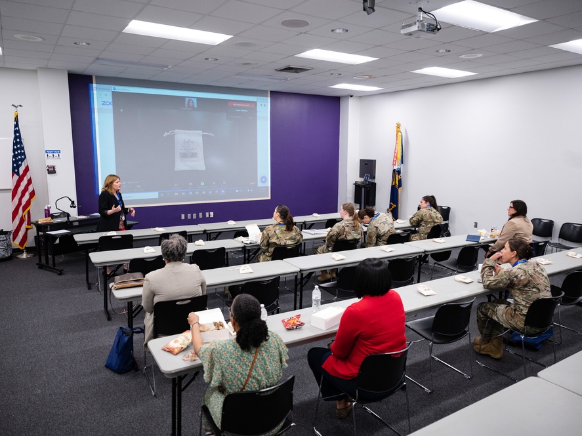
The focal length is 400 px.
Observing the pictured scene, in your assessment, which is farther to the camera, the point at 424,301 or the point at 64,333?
the point at 64,333

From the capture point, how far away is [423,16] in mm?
4158

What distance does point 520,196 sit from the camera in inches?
298

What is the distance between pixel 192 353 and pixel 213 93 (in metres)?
7.76

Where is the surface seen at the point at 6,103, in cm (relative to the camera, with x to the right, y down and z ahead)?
(-520, -210, 746)

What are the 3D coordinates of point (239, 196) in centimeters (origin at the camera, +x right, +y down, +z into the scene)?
(-127, -53, 996)

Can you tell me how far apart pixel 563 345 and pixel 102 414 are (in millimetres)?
4412

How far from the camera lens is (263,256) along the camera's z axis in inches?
214

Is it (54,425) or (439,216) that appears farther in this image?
(439,216)

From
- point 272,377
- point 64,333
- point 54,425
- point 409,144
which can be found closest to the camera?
point 272,377

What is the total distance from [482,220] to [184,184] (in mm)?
6497

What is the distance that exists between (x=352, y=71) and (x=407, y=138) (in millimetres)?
3051

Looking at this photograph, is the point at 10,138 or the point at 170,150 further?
the point at 170,150

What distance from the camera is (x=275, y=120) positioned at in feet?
33.4

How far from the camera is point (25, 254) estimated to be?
24.4 ft

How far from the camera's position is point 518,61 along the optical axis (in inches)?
249

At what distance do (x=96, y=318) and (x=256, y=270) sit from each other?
6.71 ft

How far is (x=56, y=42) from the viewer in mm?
5472

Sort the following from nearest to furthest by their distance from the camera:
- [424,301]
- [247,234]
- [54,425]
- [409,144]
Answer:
[54,425] → [424,301] → [247,234] → [409,144]

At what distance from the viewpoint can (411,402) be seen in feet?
10.6

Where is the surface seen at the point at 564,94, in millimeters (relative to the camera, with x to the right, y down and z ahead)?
(4641, -2092, 6783)

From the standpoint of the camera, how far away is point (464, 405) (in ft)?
10.4

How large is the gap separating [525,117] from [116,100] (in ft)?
25.9
